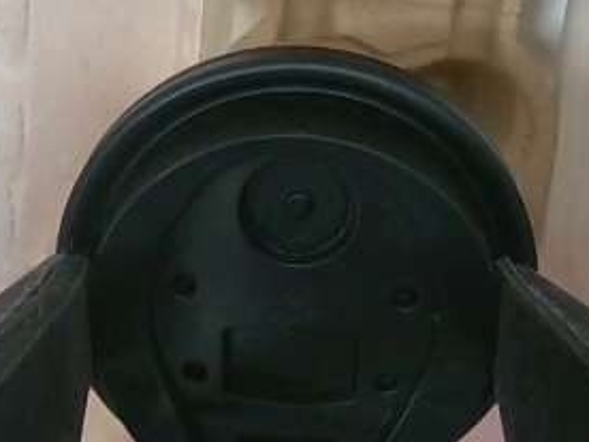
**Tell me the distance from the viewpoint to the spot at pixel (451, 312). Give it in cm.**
14.3 cm

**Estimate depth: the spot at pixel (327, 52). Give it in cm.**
14.2 cm

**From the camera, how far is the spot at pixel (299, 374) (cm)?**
15.0 cm

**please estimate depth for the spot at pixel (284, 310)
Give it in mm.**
145 mm

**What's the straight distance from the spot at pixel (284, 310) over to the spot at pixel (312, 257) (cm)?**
1.1 cm

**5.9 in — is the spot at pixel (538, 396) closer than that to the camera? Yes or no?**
yes

